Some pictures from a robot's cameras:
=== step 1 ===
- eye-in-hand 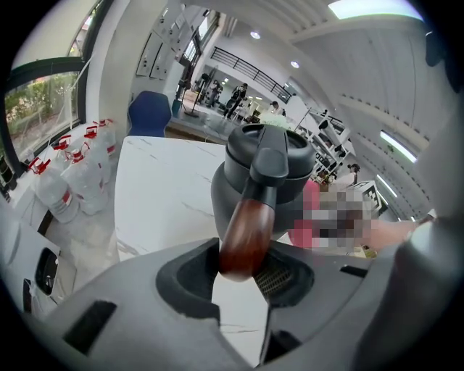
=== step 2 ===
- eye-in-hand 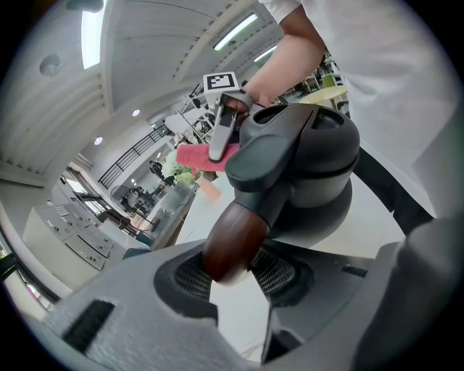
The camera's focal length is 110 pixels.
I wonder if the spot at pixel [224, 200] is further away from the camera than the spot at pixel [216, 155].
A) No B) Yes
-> B) Yes
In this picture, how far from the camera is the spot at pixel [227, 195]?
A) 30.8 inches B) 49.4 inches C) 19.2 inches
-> C) 19.2 inches
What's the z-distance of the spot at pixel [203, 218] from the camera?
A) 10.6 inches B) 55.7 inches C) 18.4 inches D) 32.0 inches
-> C) 18.4 inches
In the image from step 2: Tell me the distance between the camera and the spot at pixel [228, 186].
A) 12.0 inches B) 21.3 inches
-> B) 21.3 inches
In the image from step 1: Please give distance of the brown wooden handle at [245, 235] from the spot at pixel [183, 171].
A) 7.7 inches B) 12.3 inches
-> B) 12.3 inches
